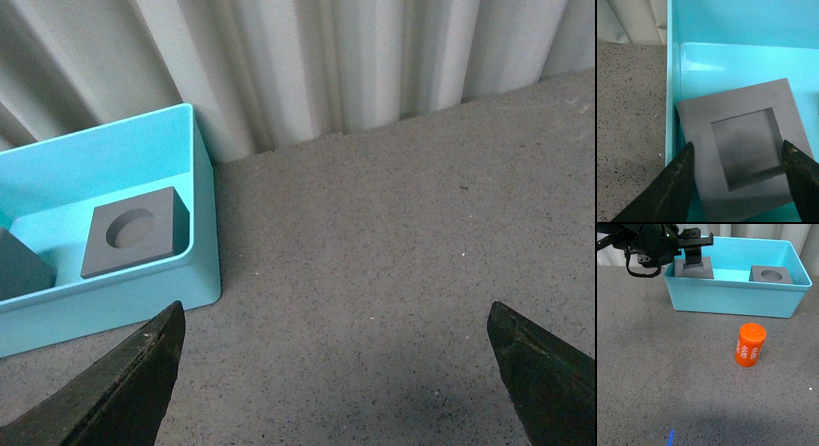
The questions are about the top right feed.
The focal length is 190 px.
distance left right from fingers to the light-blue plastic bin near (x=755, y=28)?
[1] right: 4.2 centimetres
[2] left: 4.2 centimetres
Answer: [1]
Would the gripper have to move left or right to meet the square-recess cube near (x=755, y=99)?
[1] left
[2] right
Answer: [2]
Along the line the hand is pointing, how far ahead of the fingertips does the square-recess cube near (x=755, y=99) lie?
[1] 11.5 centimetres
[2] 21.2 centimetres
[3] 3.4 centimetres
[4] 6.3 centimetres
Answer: [4]
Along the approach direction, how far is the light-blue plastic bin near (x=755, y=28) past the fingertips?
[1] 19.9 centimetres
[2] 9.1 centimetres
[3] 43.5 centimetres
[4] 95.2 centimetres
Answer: [1]
